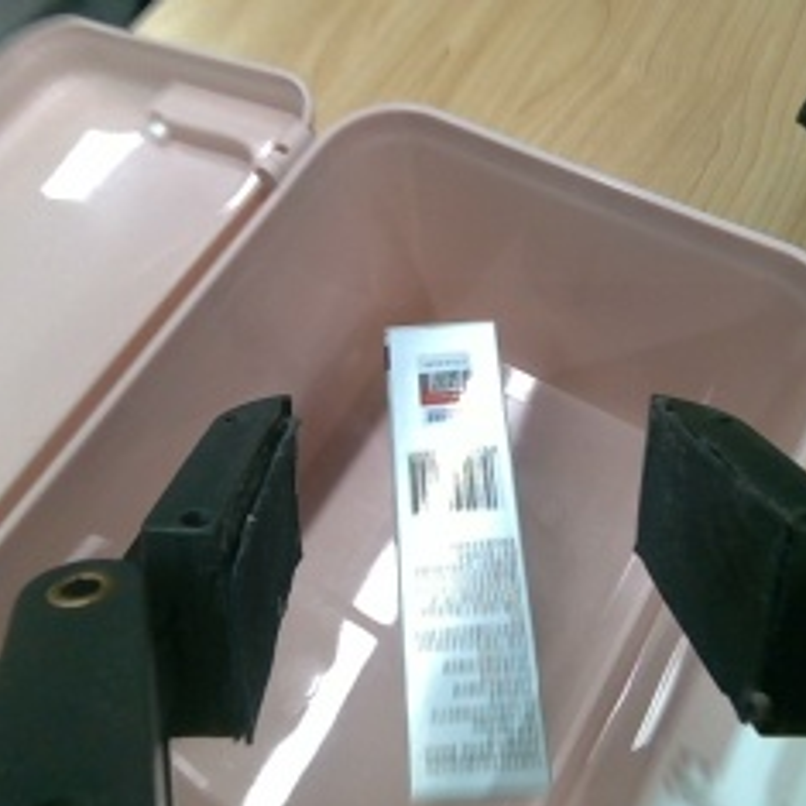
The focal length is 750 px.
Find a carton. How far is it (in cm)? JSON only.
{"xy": [461, 550], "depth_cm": 20.6}
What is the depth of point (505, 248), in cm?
25.2
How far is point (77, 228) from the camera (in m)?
0.27
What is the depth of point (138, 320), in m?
0.24
